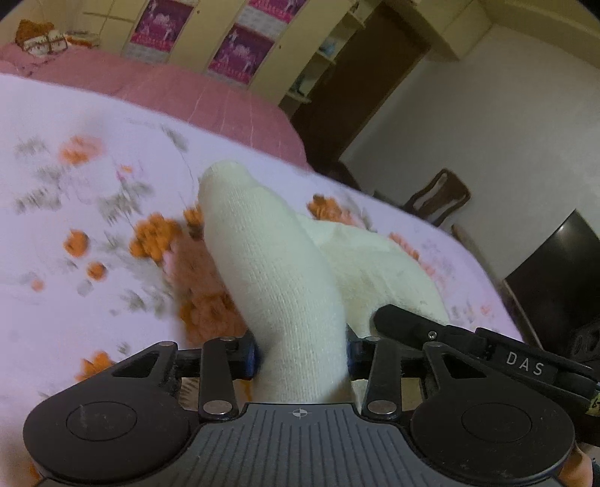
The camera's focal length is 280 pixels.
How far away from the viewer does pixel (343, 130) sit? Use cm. Approximately 306.4 cm.
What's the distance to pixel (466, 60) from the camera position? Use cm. Approximately 200.4 cm.
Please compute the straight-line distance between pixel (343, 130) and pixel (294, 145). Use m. Approximately 2.021 m.
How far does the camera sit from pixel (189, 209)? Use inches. Approximately 10.1 in.
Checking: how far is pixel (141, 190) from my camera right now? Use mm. Approximately 234 mm.
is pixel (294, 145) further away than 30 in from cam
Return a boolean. True
